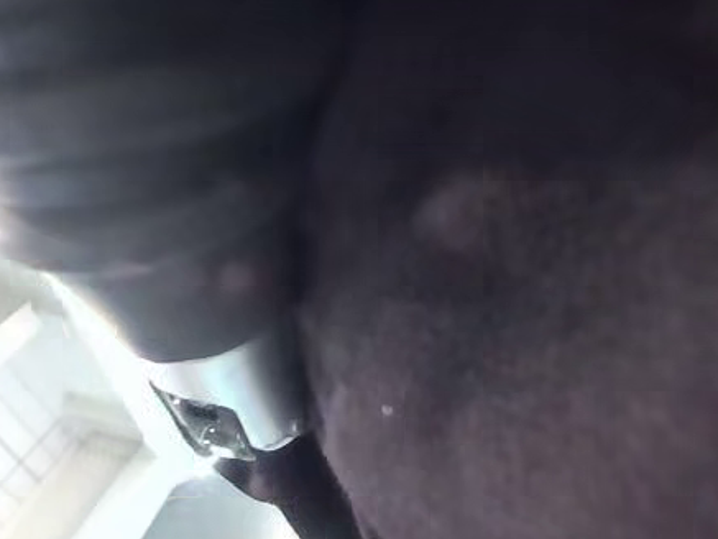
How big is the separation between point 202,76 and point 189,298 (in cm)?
2.8

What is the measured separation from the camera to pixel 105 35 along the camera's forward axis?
5.0 cm

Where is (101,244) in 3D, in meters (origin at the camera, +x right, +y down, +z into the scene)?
(-0.032, -0.003, 0.062)

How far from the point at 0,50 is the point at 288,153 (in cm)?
3.1

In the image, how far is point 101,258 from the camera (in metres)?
0.06

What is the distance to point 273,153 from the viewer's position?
6.2 cm

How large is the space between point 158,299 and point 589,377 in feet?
0.19

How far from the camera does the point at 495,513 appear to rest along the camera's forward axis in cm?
7.3

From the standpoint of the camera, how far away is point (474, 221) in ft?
0.22

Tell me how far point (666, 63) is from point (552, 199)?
1.9 centimetres

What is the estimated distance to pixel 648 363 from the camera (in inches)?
2.37

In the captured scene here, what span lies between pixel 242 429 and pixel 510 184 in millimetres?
55

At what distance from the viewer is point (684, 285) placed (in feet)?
0.19

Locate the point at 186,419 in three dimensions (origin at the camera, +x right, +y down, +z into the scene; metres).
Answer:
(-0.029, 0.025, 0.083)

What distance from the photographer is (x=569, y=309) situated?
0.212ft

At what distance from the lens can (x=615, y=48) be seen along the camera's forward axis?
0.06 m

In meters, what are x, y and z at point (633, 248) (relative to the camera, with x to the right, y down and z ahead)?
(0.033, -0.003, 0.060)
